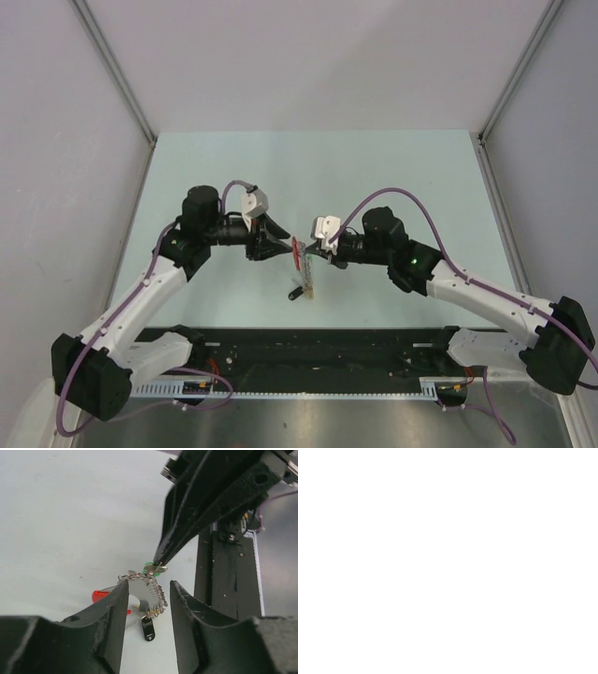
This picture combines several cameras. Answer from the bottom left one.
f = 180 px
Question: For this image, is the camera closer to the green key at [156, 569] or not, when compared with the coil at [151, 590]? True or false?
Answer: True.

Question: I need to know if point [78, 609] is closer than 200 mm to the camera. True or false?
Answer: False.

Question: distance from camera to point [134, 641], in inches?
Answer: 13.6 in.

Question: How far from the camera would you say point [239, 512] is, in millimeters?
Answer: 488 mm.

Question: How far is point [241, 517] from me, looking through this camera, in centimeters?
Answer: 51.3 cm.

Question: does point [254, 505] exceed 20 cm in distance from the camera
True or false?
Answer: True.

